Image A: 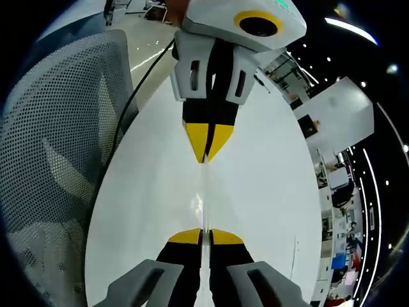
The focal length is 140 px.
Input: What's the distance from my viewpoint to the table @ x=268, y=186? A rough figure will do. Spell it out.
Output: thirty-seven centimetres
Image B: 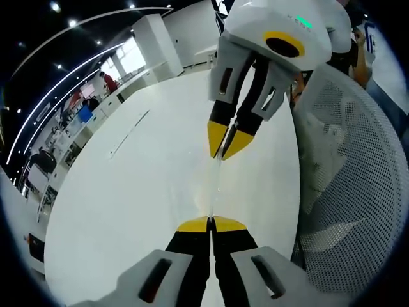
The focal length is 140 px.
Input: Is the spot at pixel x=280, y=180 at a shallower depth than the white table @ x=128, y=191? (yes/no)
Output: yes
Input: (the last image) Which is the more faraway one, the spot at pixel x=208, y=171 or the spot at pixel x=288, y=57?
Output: the spot at pixel x=208, y=171
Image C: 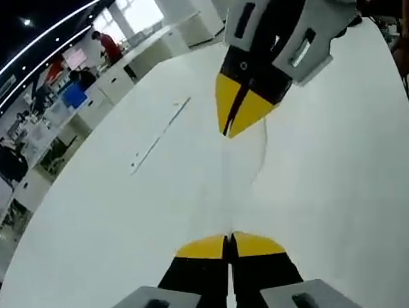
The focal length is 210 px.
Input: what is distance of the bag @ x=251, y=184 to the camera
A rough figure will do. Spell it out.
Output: thirty-three centimetres
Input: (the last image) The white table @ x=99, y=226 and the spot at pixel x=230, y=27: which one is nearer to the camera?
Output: the spot at pixel x=230, y=27
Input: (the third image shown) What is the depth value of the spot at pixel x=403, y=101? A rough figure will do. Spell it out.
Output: twenty-five centimetres
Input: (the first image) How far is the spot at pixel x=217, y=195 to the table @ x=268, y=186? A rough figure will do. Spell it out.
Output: twenty centimetres
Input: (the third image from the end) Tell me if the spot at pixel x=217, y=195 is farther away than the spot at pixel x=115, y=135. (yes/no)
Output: yes
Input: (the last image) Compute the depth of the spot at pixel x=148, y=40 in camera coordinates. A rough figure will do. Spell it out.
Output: three hundred twenty centimetres
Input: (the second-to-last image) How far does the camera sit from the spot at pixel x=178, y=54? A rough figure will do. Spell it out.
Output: three hundred ninety-eight centimetres
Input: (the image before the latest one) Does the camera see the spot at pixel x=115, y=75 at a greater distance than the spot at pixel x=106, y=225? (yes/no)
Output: yes
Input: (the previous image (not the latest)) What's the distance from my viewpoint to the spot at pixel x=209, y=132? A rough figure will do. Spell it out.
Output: fifteen centimetres
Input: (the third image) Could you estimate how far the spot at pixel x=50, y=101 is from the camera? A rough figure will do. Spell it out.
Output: four hundred twenty-six centimetres
